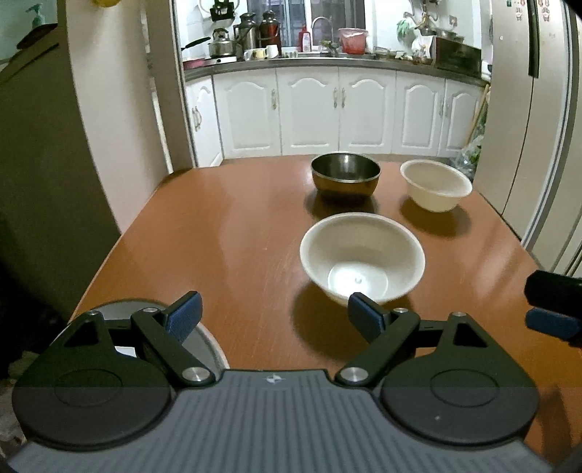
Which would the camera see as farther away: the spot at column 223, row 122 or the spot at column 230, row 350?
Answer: spot at column 223, row 122
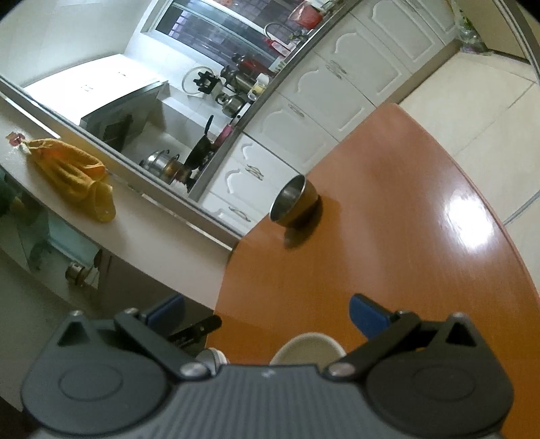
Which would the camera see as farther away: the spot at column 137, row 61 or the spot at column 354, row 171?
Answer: spot at column 137, row 61
